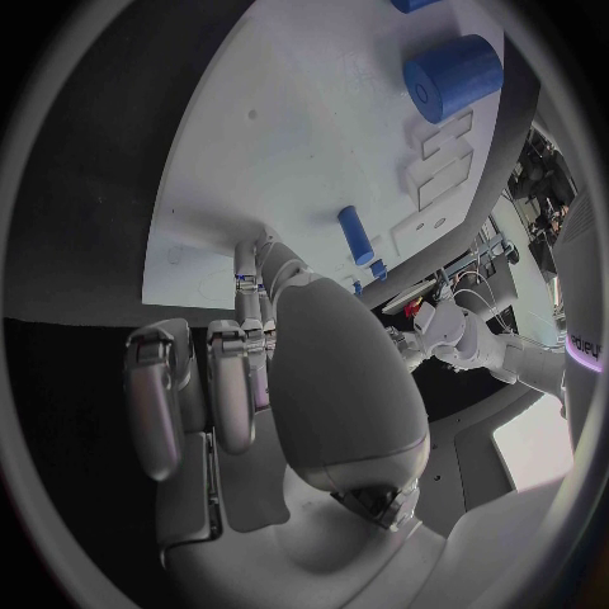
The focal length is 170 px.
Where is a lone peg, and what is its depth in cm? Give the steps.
Pixel: (357, 234)
Opposite edges: (345, 208), (366, 262)
Apparent size = sqrt((366 - 345)^2 + (262 - 208)^2) = 58 px
Physical size: about 4.0 cm
Depth = focal length * physical size / apparent size = 170 * 4.0 / 58 = 11.7 cm
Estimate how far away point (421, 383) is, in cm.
223.4
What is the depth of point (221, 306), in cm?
21.5
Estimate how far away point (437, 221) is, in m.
0.199
